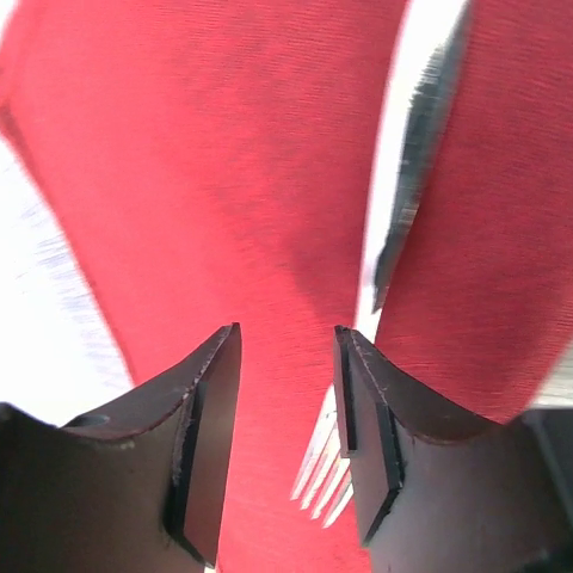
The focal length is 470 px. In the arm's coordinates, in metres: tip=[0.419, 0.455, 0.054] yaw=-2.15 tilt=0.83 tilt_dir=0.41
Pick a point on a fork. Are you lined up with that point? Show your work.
Fork: pixel (433, 26)
Spot straight below the gripper: (344, 309)
Offset right in the picture ≈ 0.024 m
Offset up in the picture ≈ 0.089 m
Picture right, in the arm's axes = (cos(yaw), sin(yaw)) = (cos(-2.15), sin(-2.15)) = (-0.547, -0.837)
Picture up, in the arm's axes = (-sin(yaw), cos(yaw)) = (0.837, -0.547)
Move = offset right * picture right + offset up * picture up = 0.024 * (-0.547, -0.837) + 0.089 * (0.837, -0.547) = (0.061, -0.069) m
Goal = tip + move = (0.419, 0.455) + (0.061, -0.069) = (0.480, 0.386) m
Length of the move = sqrt(0.061^2 + (-0.069)^2) = 0.092 m
Lined up (within 0.02 m)? 0.092 >= 0.02, so no
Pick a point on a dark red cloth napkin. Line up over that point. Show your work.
Dark red cloth napkin: pixel (192, 136)
Spot straight below the gripper: (344, 309)
Offset right in the picture ≈ -0.077 m
Offset up in the picture ≈ 0.052 m
Picture right, in the arm's axes = (cos(yaw), sin(yaw)) = (cos(-2.15), sin(-2.15)) = (-0.547, -0.837)
Picture up, in the arm's axes = (-sin(yaw), cos(yaw)) = (0.837, -0.547)
Move = offset right * picture right + offset up * picture up = -0.077 * (-0.547, -0.837) + 0.052 * (0.837, -0.547) = (0.086, 0.036) m
Goal = tip + move = (0.419, 0.455) + (0.086, 0.036) = (0.505, 0.491) m
Length of the move = sqrt(0.086^2 + 0.036^2) = 0.093 m
Lined up before the move (within 0.02 m)? 0.093 >= 0.02, so no
